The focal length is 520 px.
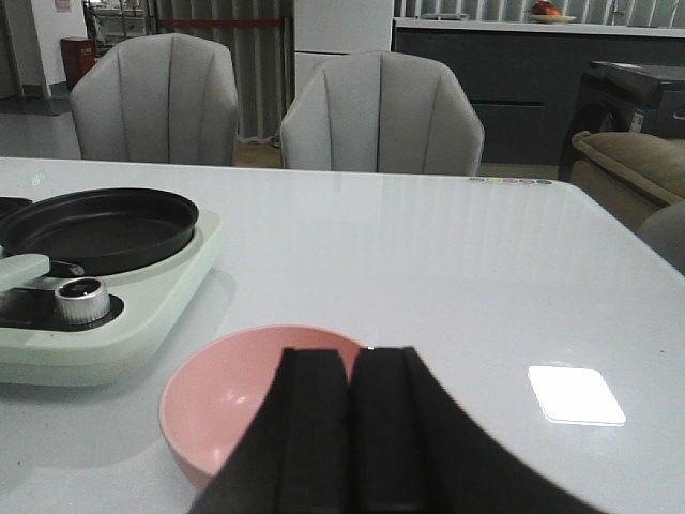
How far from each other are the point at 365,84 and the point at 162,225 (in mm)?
965

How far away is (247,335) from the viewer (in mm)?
351

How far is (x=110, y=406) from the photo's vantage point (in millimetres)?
369

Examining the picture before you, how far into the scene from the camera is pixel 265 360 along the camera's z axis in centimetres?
35.5

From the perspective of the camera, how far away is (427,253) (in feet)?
2.026

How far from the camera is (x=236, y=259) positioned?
22.90 inches

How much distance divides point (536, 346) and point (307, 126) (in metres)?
0.971

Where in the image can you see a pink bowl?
(236, 396)

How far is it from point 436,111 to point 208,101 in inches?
26.92

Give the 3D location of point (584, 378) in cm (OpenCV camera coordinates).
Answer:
(18.8, 10.5, 41.7)

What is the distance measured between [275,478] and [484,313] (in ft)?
1.483

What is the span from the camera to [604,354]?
446 millimetres

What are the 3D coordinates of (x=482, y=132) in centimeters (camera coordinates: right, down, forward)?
(32.6, -27.4, 126.8)

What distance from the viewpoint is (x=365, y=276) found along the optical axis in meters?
0.558

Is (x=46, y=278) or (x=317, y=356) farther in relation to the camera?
(x=46, y=278)

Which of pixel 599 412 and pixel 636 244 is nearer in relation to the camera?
pixel 599 412

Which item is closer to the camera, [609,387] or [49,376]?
[49,376]

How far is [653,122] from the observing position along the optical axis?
5.614 ft
